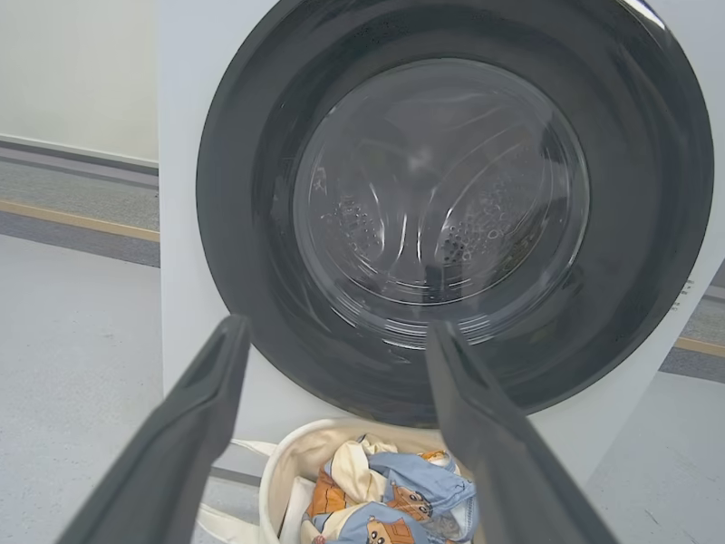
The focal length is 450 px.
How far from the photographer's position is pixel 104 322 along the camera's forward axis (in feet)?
3.289

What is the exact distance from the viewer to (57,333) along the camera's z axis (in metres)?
0.941

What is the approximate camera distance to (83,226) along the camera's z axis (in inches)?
46.81

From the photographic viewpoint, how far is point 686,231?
404 millimetres

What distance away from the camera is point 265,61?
388 mm

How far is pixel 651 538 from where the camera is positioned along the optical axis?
0.729 m

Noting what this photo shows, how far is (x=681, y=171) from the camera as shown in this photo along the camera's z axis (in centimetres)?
38.5

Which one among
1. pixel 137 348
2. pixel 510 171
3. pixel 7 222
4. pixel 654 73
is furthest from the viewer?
pixel 7 222

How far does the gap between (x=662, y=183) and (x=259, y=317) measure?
1.368 ft

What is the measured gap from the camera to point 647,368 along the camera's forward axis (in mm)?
517

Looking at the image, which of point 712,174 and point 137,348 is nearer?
point 712,174

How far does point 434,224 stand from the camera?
48.9 cm

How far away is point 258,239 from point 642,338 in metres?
0.409

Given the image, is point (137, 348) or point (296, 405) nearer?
point (296, 405)

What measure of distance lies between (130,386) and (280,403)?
41.6 cm

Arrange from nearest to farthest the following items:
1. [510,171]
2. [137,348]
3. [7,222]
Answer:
[510,171], [137,348], [7,222]

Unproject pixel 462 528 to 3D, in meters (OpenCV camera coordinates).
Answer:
(0.109, 0.279, 0.477)

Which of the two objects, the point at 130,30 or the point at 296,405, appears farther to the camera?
the point at 130,30

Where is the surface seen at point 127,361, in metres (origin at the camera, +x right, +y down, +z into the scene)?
(-0.485, 0.185, 0.900)

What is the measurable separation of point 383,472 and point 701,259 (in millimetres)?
409

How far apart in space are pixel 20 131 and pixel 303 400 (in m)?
1.462

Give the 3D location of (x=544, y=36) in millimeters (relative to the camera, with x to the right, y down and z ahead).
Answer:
(146, -189, 359)

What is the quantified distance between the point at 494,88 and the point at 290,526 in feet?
1.659
